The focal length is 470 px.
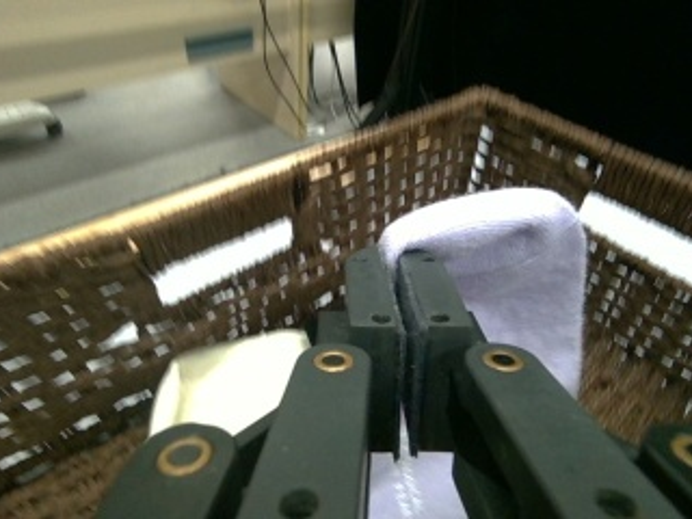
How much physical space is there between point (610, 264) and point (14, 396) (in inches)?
12.27

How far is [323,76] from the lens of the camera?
1789mm

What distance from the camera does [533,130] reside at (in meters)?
0.28

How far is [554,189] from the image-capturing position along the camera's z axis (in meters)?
0.29

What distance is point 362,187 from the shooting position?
0.27 meters

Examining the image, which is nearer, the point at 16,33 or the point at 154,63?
the point at 16,33

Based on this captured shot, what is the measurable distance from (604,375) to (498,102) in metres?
0.18

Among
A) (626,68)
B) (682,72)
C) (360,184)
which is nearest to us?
(360,184)

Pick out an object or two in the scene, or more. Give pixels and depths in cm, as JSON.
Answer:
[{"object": "woven walls", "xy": [208, 247], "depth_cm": 22.1}]

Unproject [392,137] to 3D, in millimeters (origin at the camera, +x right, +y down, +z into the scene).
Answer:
(26, -69, 267)

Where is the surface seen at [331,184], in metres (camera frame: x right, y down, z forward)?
(-0.008, -0.040, 0.254)

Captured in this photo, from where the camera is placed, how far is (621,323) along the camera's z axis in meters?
0.29

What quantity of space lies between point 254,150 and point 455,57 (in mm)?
743

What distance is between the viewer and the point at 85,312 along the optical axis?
0.20 m

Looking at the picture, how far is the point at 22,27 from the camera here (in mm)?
1085

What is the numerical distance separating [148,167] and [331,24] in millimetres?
786

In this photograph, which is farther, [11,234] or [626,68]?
[11,234]

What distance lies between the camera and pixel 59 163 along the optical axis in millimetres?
1549
